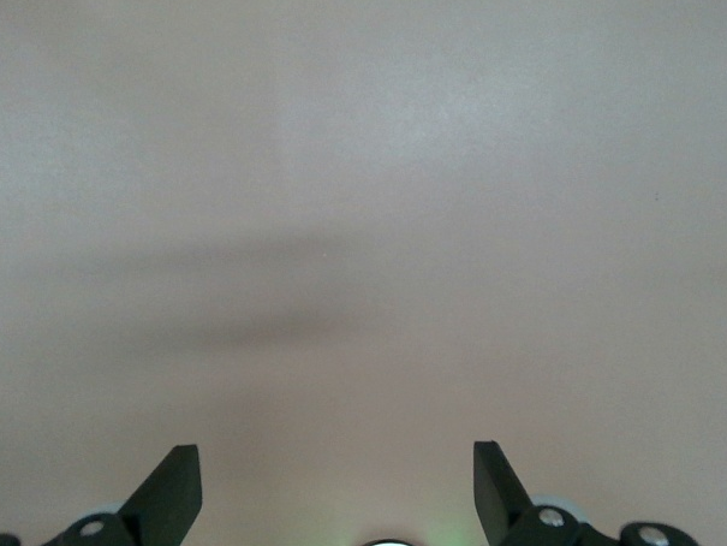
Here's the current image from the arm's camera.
Work out how far the spot at (546,532) is from the camera's viewpoint.
1) 0.141 metres
2) 0.098 metres
2
Is the spot at (272,432) located more distant from the camera compared to the spot at (167,499)?
1) Yes
2) No
1
What's the distance from my viewpoint to the spot at (129,51)?
1) 0.546 metres
2) 0.210 metres
3) 0.338 metres
4) 0.130 metres
1
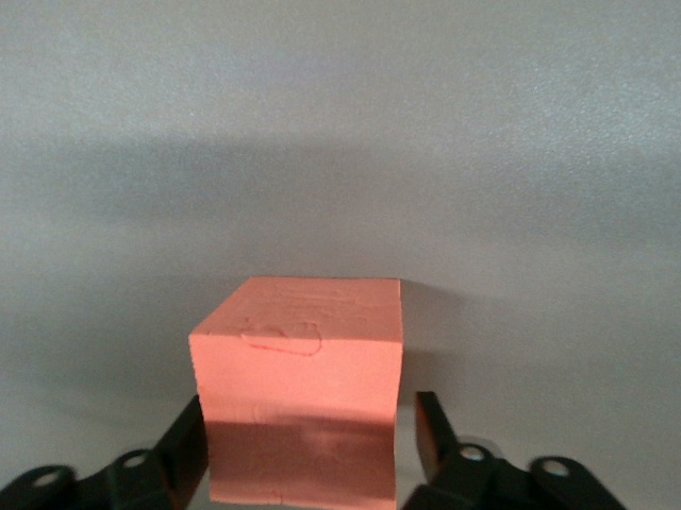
Work out how far the spot at (630,299) is from the camera's viewpoint.
1) 0.267 metres
2) 0.153 metres
3) 0.088 metres
4) 0.464 metres
2
Is the spot at (469,351) located more distant from the camera compared to the spot at (31,388)?
1) Yes
2) No
2
What's the distance from my viewpoint to the spot at (39,438)?
1) 0.323 metres
2) 0.525 metres
3) 0.198 metres
4) 0.854 metres
3
